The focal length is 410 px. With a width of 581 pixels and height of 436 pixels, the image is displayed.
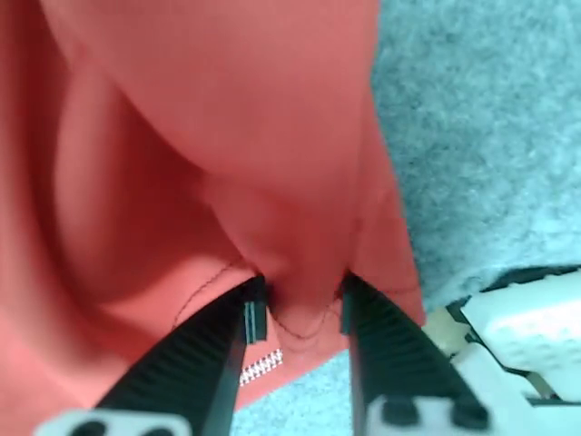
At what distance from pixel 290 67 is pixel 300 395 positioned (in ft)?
0.436

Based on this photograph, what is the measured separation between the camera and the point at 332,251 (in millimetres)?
127

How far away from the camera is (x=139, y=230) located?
11.7 centimetres

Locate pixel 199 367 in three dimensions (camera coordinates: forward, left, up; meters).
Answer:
(0.092, 0.020, -0.033)

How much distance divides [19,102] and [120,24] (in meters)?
0.031

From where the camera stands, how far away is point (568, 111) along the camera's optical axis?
127mm

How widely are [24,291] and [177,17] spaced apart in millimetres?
82

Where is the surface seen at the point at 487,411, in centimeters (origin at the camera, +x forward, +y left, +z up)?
(7.7, -3.7, -3.6)

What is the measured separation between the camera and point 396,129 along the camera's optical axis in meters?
0.123

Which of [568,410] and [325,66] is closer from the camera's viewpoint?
[325,66]

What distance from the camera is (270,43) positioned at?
0.325ft

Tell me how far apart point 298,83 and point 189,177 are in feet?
0.132

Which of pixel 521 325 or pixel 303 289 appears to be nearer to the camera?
pixel 303 289

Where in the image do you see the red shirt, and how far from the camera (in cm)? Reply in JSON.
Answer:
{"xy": [210, 136], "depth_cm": 10.8}

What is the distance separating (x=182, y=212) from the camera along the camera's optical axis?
4.73 inches

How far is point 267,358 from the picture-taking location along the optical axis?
152 millimetres

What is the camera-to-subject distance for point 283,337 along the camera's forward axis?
142 mm

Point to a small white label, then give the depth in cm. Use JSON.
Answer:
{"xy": [261, 366], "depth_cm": 15.5}

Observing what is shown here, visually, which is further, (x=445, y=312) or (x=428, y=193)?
(x=445, y=312)
